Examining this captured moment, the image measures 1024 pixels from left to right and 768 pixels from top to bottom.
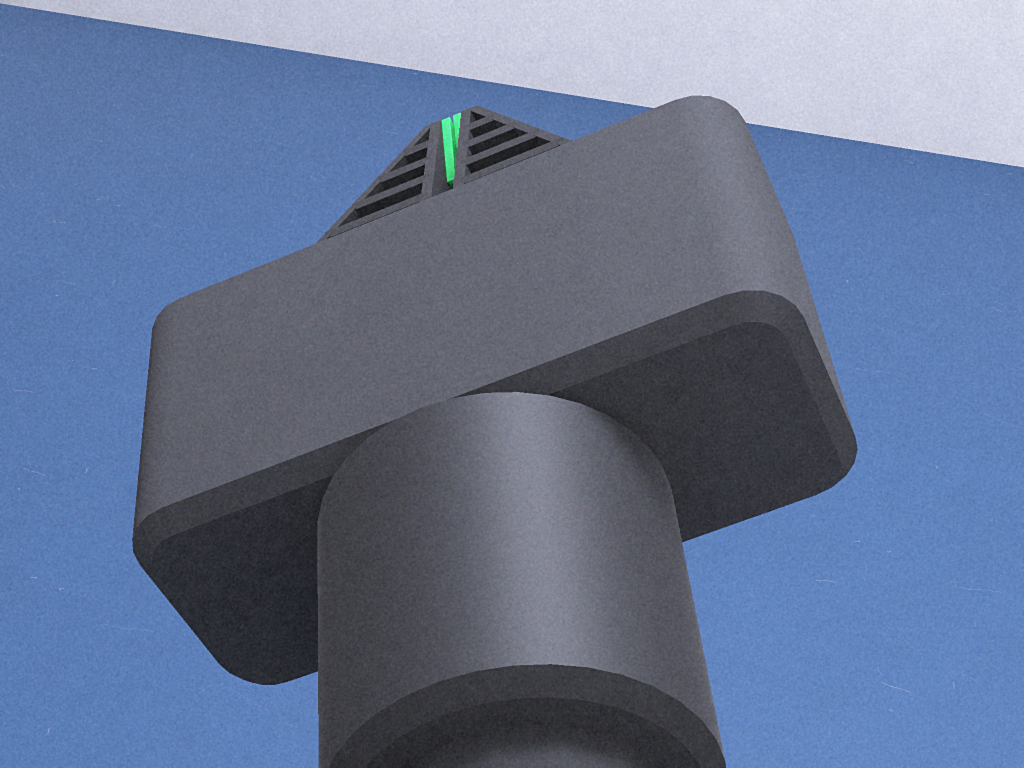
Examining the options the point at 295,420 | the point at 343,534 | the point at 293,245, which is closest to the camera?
the point at 343,534

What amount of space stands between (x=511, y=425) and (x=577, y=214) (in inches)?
1.95

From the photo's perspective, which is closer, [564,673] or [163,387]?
[564,673]

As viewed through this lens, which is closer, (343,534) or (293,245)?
(343,534)

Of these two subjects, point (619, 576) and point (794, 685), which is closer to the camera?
point (619, 576)

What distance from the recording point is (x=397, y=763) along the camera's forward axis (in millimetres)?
270

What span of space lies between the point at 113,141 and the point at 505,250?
2.24 m

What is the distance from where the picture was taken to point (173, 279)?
221.4cm

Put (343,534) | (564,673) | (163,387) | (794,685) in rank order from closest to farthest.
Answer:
(564,673) < (343,534) < (163,387) < (794,685)

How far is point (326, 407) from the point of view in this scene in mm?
326

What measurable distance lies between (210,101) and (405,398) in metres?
2.35

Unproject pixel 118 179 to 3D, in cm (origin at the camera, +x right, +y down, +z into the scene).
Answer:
(-46.5, -24.2, 241.9)

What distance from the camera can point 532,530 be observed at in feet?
0.93

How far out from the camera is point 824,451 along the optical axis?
1.060 ft

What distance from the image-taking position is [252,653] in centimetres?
34.3

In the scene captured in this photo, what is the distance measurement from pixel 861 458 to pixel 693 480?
5.390 ft

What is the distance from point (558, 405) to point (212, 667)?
140.0 centimetres

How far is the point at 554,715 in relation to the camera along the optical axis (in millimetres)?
267

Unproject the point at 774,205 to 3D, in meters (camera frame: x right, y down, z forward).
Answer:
(0.044, -0.030, 0.343)

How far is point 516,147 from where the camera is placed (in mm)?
383

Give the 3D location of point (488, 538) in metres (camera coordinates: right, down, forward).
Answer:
(-0.003, 0.021, 0.283)

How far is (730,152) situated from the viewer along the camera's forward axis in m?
0.34

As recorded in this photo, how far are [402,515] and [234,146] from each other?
225.3cm
